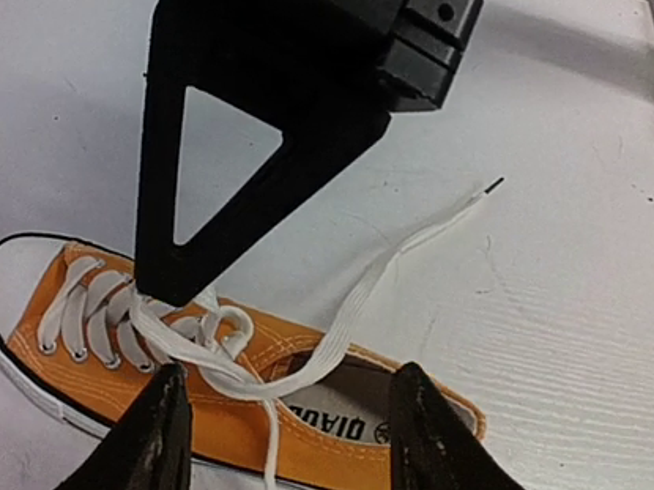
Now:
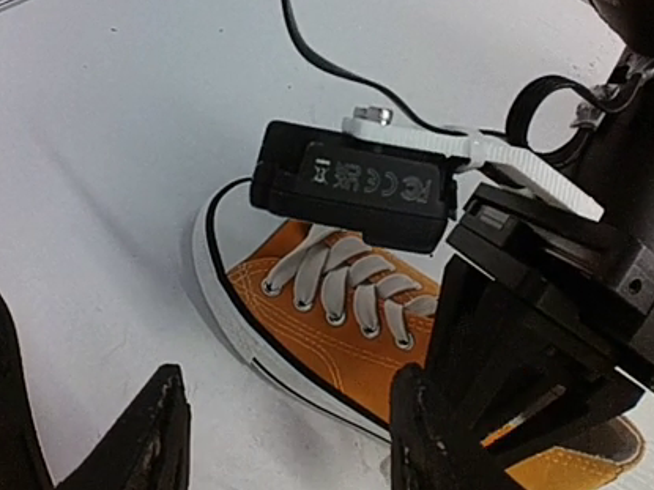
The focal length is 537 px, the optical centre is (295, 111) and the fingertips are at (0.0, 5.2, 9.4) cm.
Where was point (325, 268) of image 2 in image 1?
[86, 313]
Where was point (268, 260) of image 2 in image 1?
[36, 319]
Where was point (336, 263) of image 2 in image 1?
[95, 305]
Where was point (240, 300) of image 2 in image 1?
[26, 366]
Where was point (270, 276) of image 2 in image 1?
[40, 335]
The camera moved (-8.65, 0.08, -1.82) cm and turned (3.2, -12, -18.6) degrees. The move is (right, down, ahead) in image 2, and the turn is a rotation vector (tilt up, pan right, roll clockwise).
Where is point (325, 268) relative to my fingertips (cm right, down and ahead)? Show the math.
Same point in image 1: (86, 313)
Lens distortion: too large to triangulate
Estimated depth ≈ 24.6 cm
Right of the camera ≈ 1.4 cm
Down from the camera ≈ 7.4 cm
Offset = (right, down, depth) - fingertips = (1.4, 7.4, 24.6) - (0.0, 5.2, 9.4) = (1.4, 2.2, 15.2) cm
Between the fingers? no
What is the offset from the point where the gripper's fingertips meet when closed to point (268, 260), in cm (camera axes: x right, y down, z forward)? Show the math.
Same point in image 1: (36, 319)
Lens distortion: too large to triangulate
Estimated depth ≈ 25.0 cm
Right of the camera ≈ -1.3 cm
Down from the camera ≈ 7.1 cm
Offset = (right, down, depth) - fingertips = (-1.3, 7.1, 25.0) - (0.0, 5.2, 9.4) = (-1.3, 1.9, 15.6) cm
Between the fingers? no
